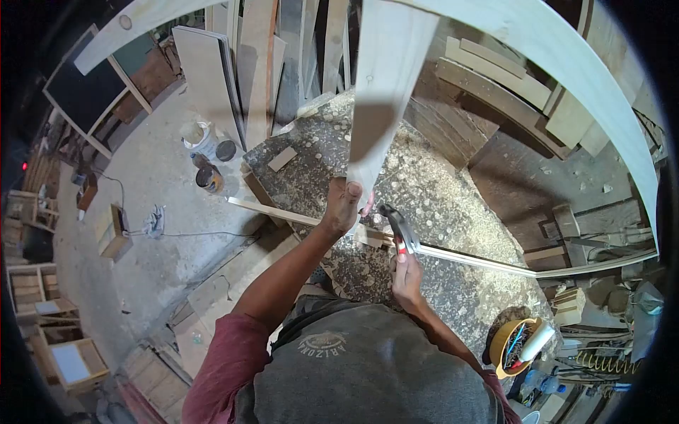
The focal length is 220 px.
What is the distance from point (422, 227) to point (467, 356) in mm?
419

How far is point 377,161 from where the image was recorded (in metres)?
0.207

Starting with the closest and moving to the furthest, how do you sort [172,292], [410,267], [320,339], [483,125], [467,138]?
[320,339], [410,267], [483,125], [467,138], [172,292]

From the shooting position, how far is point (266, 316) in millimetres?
299

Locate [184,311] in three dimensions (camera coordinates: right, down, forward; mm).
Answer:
(-1125, 704, 1194)

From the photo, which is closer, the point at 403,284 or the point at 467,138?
the point at 403,284

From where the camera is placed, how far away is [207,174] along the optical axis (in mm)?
1075

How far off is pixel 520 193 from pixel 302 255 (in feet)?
3.263

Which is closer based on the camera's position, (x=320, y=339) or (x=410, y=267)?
(x=320, y=339)

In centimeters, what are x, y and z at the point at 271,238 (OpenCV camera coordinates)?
(-42.6, 14.5, 134.0)

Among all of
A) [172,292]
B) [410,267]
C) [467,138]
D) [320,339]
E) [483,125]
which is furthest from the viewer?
[172,292]

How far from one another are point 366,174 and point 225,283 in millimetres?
1395

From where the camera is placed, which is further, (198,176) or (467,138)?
(198,176)

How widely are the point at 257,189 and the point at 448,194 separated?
0.737 m

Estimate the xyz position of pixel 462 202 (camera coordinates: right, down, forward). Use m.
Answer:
(0.430, -0.046, 0.686)

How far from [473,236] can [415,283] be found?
1.346 feet

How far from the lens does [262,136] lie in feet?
3.036

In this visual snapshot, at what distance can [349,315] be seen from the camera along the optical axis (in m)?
0.336

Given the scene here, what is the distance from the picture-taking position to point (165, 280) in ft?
3.202

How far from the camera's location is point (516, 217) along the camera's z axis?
33.30 inches

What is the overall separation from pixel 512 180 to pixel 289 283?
39.32 inches

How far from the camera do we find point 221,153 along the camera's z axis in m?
1.182

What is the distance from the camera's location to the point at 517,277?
60.1 centimetres
